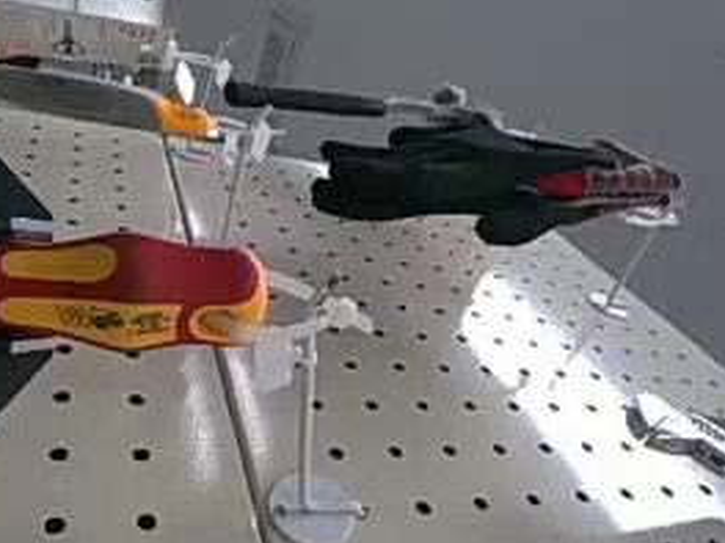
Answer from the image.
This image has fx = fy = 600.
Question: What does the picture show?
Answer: A tilted view of a white pegboard with a red and yellow handled tool, black and red gloves and other items hanging from hooks.

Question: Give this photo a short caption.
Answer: Tools and gloves on a pegboard

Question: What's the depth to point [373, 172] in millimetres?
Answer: roughly 331 mm

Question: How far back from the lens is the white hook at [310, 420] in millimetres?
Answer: roughly 201 mm

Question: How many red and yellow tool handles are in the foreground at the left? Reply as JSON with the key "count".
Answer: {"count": 1}

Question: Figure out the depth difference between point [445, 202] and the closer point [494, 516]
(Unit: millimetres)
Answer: roughly 87 mm

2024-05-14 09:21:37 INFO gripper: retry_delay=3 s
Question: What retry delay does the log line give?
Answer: The retry delay is 3 s.

